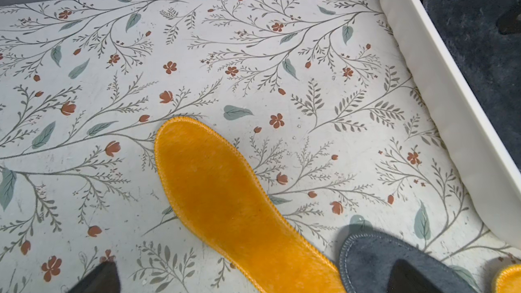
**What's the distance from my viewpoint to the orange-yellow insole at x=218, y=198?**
~252 millimetres

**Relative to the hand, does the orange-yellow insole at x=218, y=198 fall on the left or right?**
Left

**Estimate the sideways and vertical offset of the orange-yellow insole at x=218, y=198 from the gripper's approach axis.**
Left by 31 millimetres / down by 87 millimetres

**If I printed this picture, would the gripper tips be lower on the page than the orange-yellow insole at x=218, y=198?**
Yes

